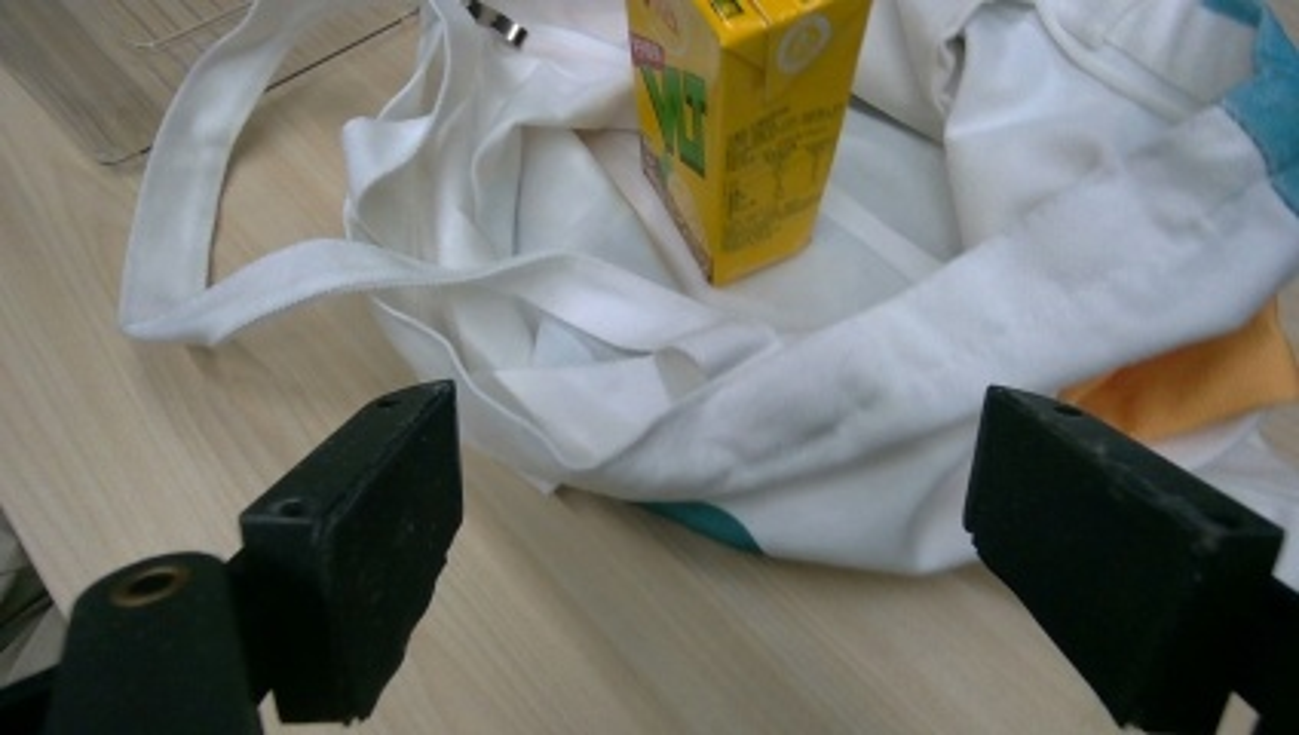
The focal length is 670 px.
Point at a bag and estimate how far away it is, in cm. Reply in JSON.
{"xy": [1058, 231], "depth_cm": 16.3}
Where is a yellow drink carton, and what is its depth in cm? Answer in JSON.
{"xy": [746, 62], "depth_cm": 15.6}
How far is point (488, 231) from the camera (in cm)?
22.9
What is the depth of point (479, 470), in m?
0.209
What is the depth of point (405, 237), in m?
0.212
